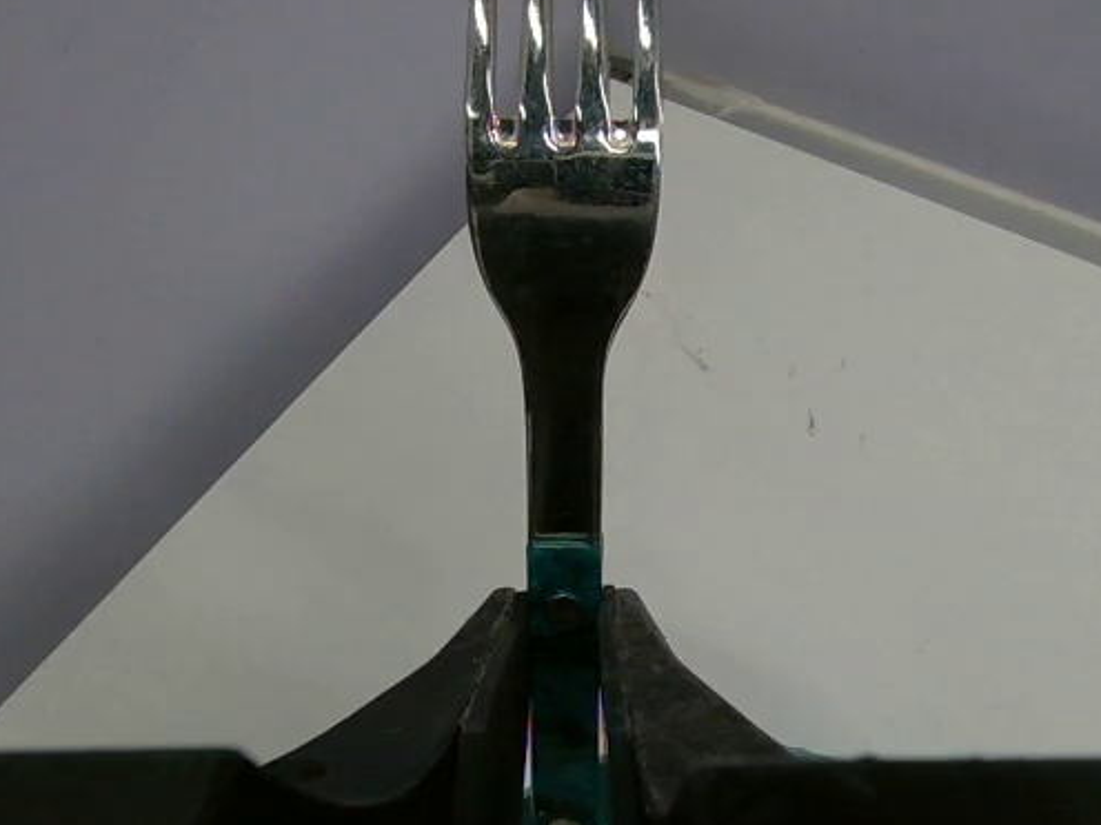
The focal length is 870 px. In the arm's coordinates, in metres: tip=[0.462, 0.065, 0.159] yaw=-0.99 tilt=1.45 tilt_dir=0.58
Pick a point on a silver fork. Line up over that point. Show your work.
Silver fork: at (564, 187)
Where the gripper would land: (564, 603)
Error right in the picture ~ 0.003 m
Error up in the picture ~ 0.025 m
Picture right, in the arm's axes = (cos(yaw), sin(yaw)) = (cos(-0.99), sin(-0.99)) = (0.549, -0.836)
Picture up, in the arm's axes = (-sin(yaw), cos(yaw)) = (0.836, 0.549)
Move = error right * picture right + error up * picture up = 0.003 * (0.549, -0.836) + 0.025 * (0.836, 0.549) = (0.023, 0.011) m
Goal = tip + move = (0.462, 0.065) + (0.023, 0.011) = (0.485, 0.076) m
Length of the move = sqrt(0.023**2 + 0.011**2) = 0.025 m
Already lined up (within 0.02 m)? 0.025 >= 0.02, so no
